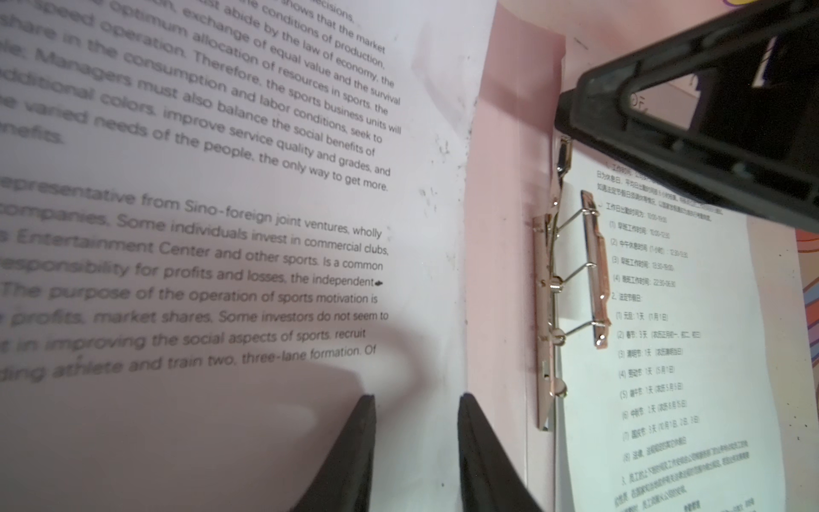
Sideways adjustment for the English sheet at pixel <221, 221>, in cm? Answer: left: 5.4
Sideways adjustment for the pale-pink folder at pixel <501, 266>, in cm? Answer: right: 4.3
Estimate depth: the pale-pink folder at pixel <501, 266>. (Unit: cm) Answer: 13.3
how far do I still have to push forward to be even with the English sheet at pixel <221, 221>
(Unit: cm) Answer: 1.7
